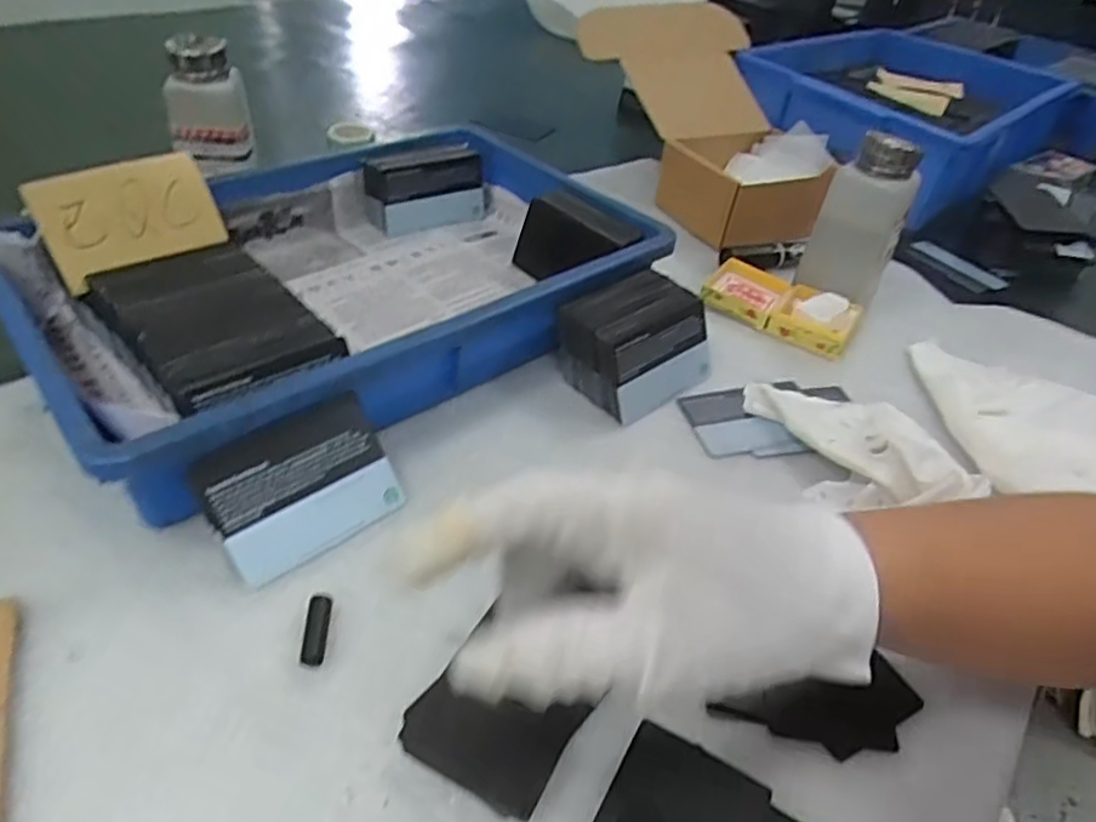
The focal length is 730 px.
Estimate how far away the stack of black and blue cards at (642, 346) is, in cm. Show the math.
Edges: (563, 377), (704, 306)
Real span ≈ 9.9 cm
Apparent span = √((704 − 563)² + (377 − 306)²) = 158 px
Distance from the camera = focal length × real span ÷ apparent span = 730 × 9.9 ÷ 158 = 45.7 cm
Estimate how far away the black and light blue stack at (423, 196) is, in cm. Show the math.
Edges: (364, 201), (483, 178)
Real span ≈ 9.8 cm
Apparent span = √((483 − 364)² + (201 − 178)²) = 121 px
Distance from the camera = focal length × real span ÷ apparent span = 730 × 9.8 ÷ 121 = 59.1 cm
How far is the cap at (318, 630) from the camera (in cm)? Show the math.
Edges: (321, 593), (310, 667)
Real span ≈ 3.2 cm
Apparent span = √((321 − 310)² + (667 − 593)²) = 75 px
Distance from the camera = focal length × real span ÷ apparent span = 730 × 3.2 ÷ 75 = 31.1 cm
